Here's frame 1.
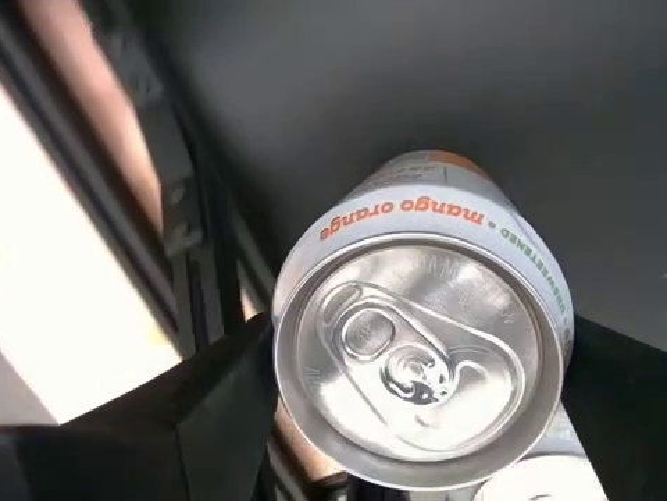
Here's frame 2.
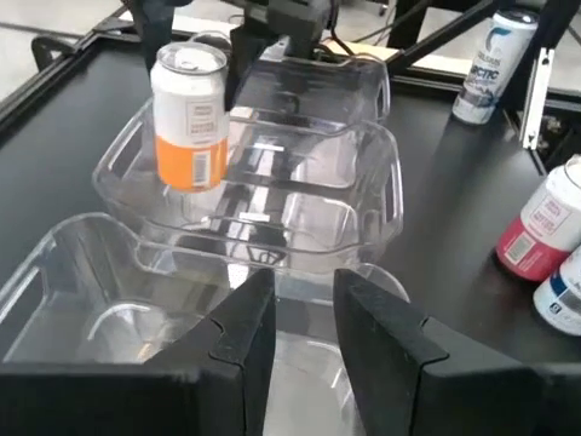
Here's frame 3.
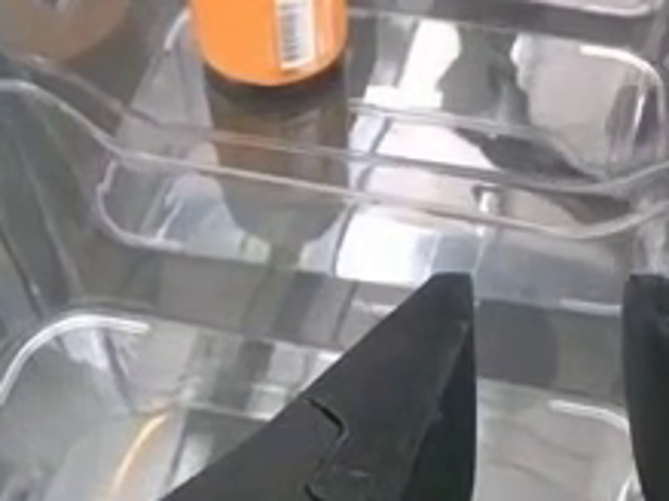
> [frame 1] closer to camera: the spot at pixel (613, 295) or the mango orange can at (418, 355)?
The mango orange can at (418, 355).
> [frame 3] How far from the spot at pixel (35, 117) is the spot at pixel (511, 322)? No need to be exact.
About 7 inches.
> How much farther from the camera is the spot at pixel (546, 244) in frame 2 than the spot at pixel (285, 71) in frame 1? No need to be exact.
6 inches.
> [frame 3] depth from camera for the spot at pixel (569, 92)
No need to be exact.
About 17 inches.
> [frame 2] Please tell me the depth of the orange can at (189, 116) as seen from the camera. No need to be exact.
About 12 inches.
